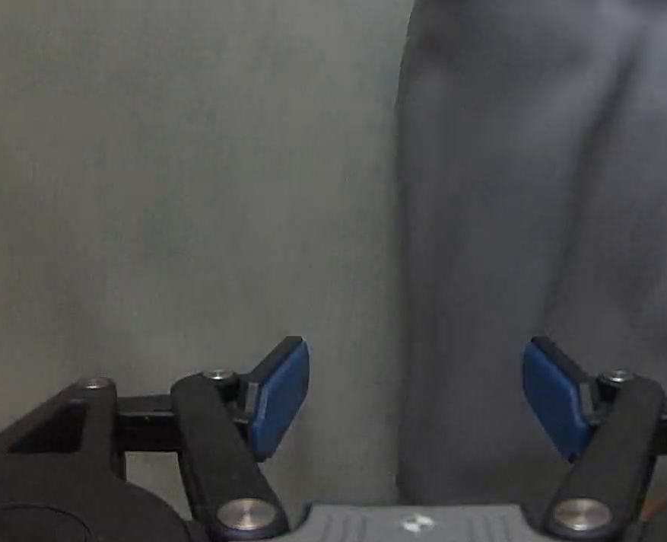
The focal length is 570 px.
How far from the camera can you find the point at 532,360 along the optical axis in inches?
4.81

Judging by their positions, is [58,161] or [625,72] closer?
[58,161]

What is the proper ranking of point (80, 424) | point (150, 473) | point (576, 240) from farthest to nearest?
point (576, 240) > point (150, 473) > point (80, 424)

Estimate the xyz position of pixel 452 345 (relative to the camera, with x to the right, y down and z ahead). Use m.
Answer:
(0.039, 0.025, 0.187)

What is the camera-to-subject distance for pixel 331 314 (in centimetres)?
18.7

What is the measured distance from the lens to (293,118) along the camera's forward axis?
0.651ft

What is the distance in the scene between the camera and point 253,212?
0.619 feet

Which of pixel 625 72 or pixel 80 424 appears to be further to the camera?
pixel 625 72

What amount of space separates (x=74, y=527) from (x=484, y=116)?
0.667 feet

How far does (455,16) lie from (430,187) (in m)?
0.083

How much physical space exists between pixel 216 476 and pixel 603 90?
0.788ft

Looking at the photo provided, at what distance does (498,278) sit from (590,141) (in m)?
0.084

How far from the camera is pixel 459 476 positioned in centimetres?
17.7

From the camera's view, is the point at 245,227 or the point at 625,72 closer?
the point at 245,227

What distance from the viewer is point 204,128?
0.190 meters

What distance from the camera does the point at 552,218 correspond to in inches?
8.24

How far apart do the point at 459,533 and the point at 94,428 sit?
5.9cm

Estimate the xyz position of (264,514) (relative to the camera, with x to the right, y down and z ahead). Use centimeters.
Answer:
(-0.9, 3.0, 6.6)

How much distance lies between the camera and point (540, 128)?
220mm

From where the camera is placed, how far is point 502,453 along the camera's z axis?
179 mm

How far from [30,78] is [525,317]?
0.654 feet

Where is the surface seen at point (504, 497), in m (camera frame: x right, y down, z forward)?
(0.055, 0.078, 0.176)

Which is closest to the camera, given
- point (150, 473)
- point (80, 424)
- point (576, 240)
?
point (80, 424)
